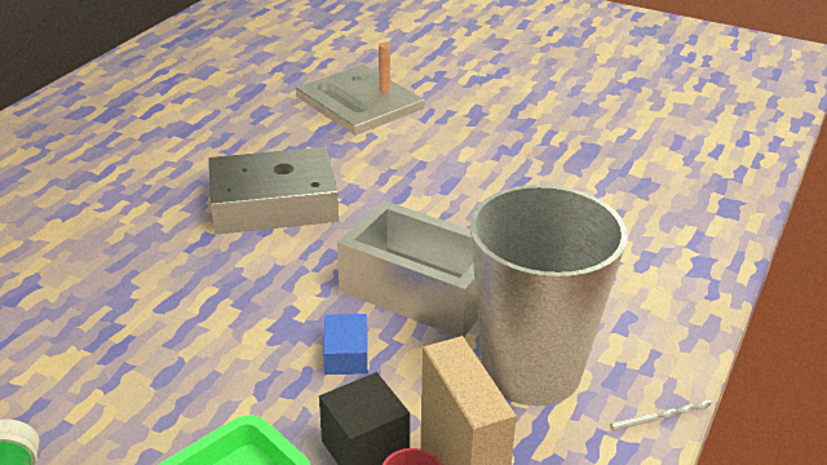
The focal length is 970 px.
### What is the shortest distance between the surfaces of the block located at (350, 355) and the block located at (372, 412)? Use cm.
~3 cm

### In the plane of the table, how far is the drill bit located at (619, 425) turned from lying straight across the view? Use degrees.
~17°

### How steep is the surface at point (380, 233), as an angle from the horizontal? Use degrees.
~90°

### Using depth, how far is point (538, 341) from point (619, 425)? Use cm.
~7 cm

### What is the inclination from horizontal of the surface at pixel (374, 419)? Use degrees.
~1°

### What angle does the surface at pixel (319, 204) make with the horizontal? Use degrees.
~90°

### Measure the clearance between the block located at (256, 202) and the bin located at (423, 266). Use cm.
~4 cm

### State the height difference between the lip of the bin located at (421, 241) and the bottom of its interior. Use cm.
~3 cm

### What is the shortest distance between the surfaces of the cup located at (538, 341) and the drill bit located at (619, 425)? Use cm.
~3 cm

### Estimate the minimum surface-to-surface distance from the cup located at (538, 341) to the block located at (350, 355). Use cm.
~7 cm

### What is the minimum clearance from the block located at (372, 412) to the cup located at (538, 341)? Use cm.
~6 cm

